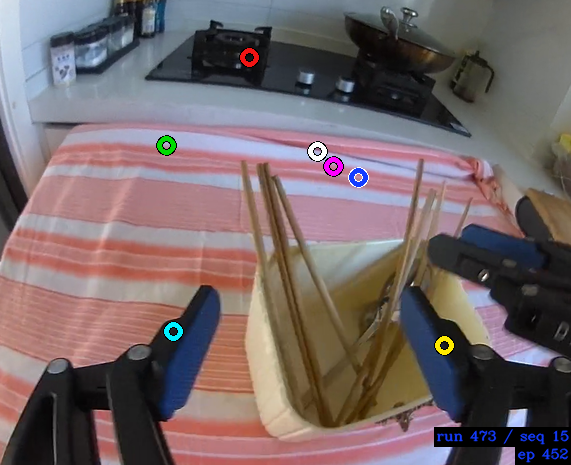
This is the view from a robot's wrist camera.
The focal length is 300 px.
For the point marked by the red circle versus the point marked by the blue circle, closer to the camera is the point marked by the blue circle.
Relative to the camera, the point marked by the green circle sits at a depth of 45 cm.
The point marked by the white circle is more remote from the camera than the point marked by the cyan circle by 40 cm.
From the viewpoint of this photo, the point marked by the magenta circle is 49 cm away.
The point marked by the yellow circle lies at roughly 8 cm from the camera.
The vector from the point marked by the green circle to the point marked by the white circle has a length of 25 cm.
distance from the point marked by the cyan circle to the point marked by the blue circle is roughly 44 cm
